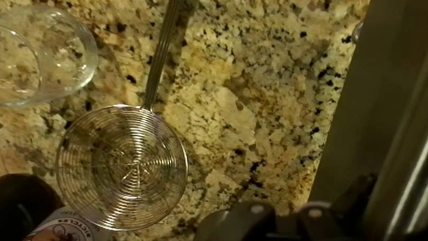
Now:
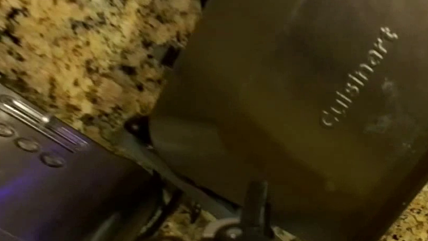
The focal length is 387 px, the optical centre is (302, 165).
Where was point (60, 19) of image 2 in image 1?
[290, 159]
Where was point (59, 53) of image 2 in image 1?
[292, 183]
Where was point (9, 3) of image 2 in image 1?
[249, 159]
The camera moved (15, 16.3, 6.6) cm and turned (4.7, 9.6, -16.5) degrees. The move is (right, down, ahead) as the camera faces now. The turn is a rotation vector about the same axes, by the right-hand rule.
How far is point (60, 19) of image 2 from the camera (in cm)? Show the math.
Match in image 1: (290, 159)
Lens distortion: small
Corrected for the turn = (290, 159) rotated by (-4.7, -9.6, 16.5) degrees = (223, 178)
Shift in x = 223 - 60 = 163 px
Pixels from centre = 223 - 302 = -79 px
Depth = (focal length * move right - pixels from centre * move ahead) / shift = (387 * 15 - (-79) * 6.6) / 163 = (5805 - (-521.4)) / 163 = 6326.4 / 163 = 38.8 cm
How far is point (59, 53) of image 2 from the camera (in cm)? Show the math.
Match in image 1: (292, 183)
Lens distortion: small
Corrected for the turn = (292, 183) rotated by (-4.7, -9.6, 16.5) degrees = (217, 202)
Shift in x = 217 - 59 = 158 px
Pixels from centre = 217 - 302 = -85 px
Depth = (focal length * move right - pixels from centre * move ahead) / shift = (387 * 15 - (-85) * 6.6) / 158 = (5805 - (-561)) / 158 = 6366 / 158 = 40.3 cm
